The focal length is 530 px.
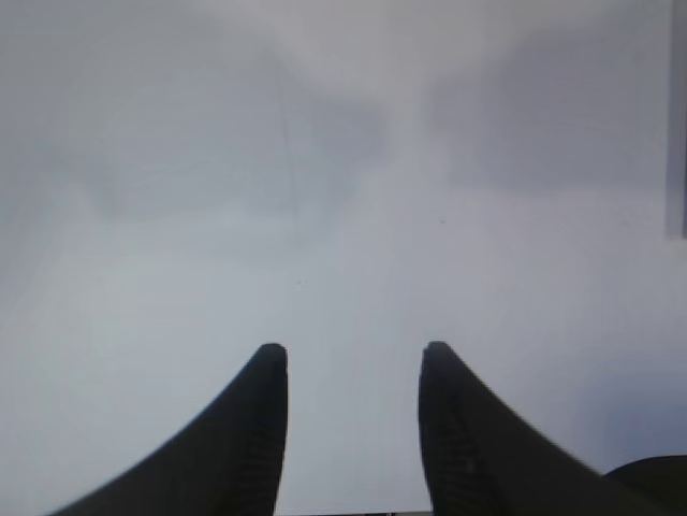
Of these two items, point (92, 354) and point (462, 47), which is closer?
point (462, 47)

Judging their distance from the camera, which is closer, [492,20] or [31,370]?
[492,20]

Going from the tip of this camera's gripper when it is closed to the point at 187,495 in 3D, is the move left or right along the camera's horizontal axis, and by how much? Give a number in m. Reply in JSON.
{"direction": "left", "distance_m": 0.021}

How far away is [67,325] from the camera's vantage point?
0.233 metres

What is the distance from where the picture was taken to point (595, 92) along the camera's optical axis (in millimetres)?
208

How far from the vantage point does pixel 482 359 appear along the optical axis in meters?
0.235

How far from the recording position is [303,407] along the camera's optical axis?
0.241 meters

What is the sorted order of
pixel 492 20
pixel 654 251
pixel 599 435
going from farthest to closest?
pixel 599 435 > pixel 654 251 > pixel 492 20

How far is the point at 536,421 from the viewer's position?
0.792ft

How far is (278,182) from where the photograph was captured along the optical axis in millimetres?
217

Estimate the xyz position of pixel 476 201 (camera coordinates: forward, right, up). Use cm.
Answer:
(21.8, 5.5, 1.6)

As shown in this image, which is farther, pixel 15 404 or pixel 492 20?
pixel 15 404

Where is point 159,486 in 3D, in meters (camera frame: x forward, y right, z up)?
(0.068, -0.023, -0.031)

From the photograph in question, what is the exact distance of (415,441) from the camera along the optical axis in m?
0.244

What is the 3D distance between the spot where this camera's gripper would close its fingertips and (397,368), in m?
0.120

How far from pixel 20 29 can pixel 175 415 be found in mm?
172

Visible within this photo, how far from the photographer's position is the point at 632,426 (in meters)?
0.241

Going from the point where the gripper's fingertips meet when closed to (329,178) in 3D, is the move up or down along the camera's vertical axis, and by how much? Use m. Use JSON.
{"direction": "up", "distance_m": 0.057}

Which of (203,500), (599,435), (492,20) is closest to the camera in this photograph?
(203,500)

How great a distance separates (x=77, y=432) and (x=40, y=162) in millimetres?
123

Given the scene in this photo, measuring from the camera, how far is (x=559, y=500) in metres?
0.064

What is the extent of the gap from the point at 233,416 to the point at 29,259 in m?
0.182

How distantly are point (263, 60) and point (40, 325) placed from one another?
0.149 metres

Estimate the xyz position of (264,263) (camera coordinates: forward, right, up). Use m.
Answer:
(0.225, -0.034, -0.010)

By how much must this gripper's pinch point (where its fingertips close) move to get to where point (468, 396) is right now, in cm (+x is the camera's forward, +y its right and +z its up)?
(-2.7, 2.0, 0.5)

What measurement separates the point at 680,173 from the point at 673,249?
0.104ft

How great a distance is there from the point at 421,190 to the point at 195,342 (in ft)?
0.388
